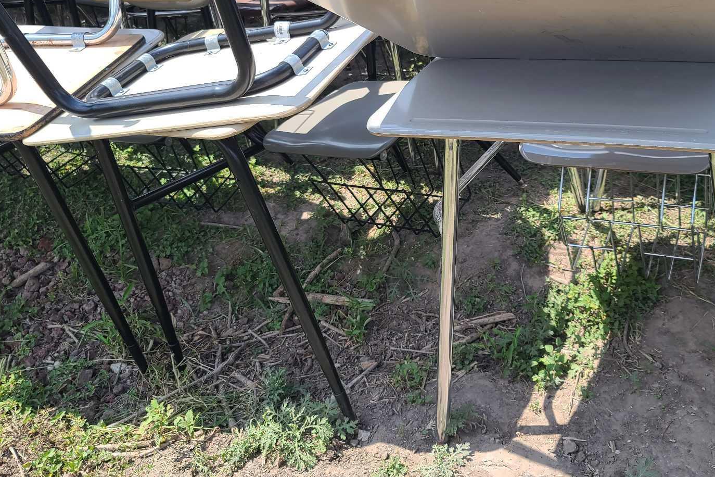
**Compute the norm of the vector from the wire book basket at x=636, y=219 to the beige desk top at x=218, y=113.**
1.16 meters.

**How wide do my fingers need to spread to hold the black metal chair leg at x=283, y=268?**
0.03 meters.

**Tell me how far into the scene the beige desk top at x=218, y=113 sits, measured from the camera.**
1.39 meters.

